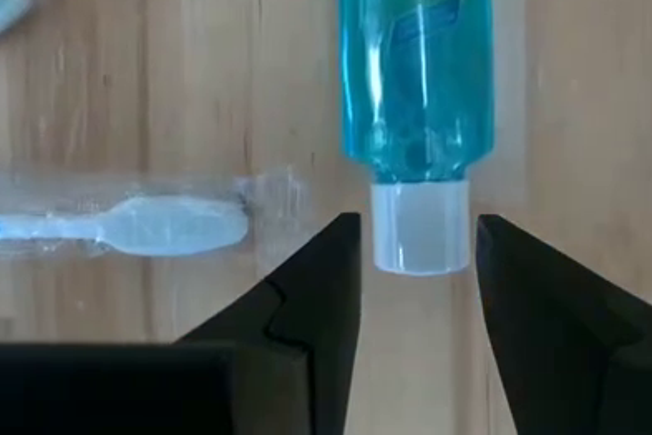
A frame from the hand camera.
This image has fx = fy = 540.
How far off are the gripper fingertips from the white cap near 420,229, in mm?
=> 9
